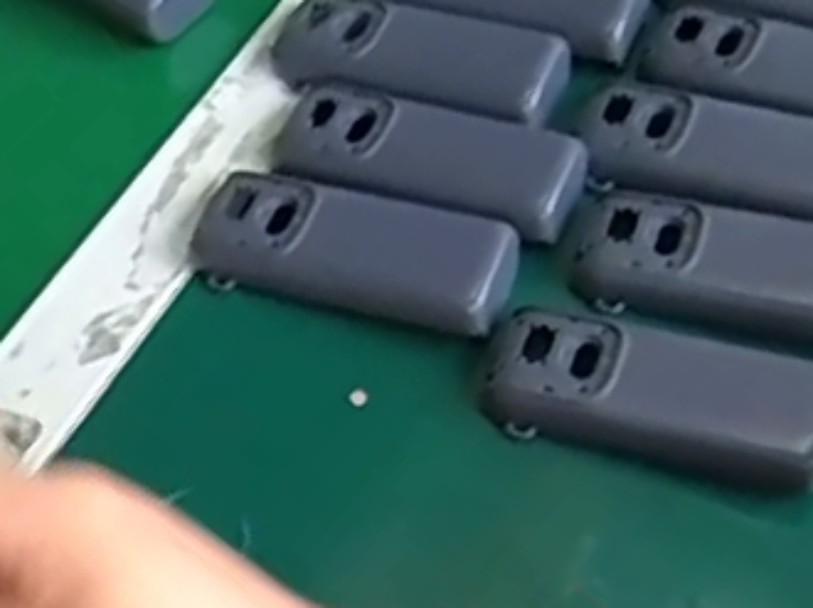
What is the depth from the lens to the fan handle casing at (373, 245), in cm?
45.9
